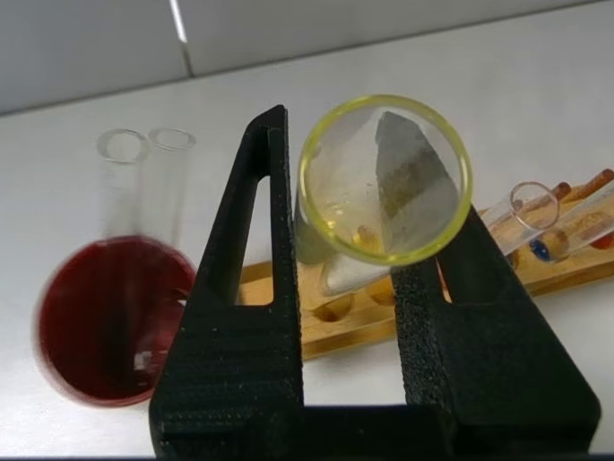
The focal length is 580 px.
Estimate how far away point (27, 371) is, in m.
0.356
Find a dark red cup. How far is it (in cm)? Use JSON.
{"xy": [111, 306], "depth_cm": 33.4}
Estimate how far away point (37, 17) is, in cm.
35.7
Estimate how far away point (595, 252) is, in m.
0.302
